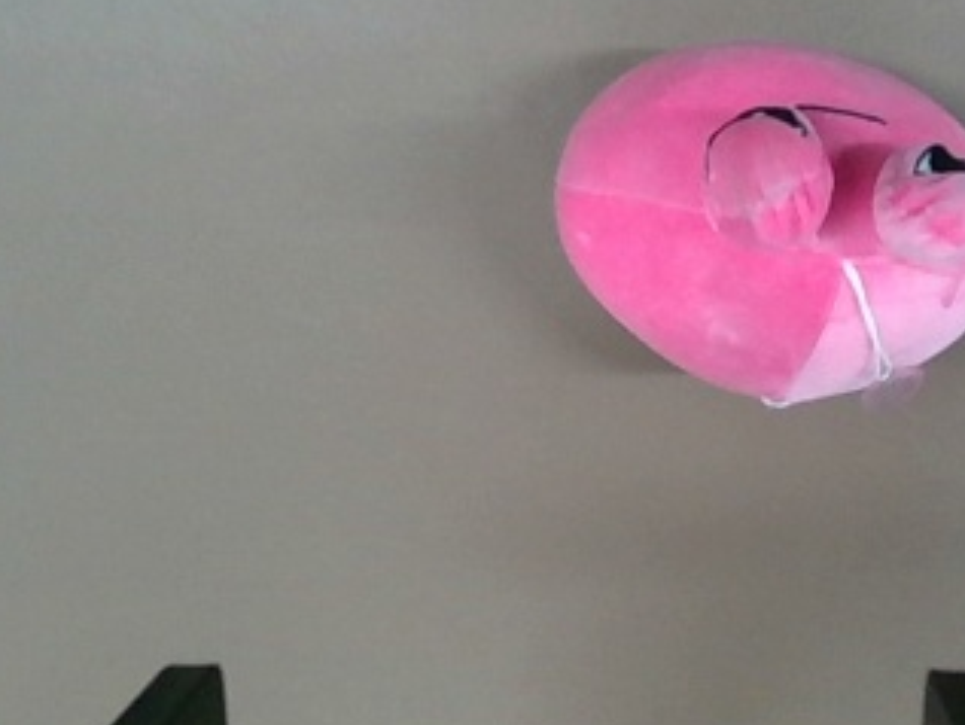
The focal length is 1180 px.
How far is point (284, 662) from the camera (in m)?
0.62
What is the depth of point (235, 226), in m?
0.57
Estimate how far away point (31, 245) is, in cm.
56.4
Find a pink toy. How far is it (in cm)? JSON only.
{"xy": [777, 211], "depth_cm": 38.6}
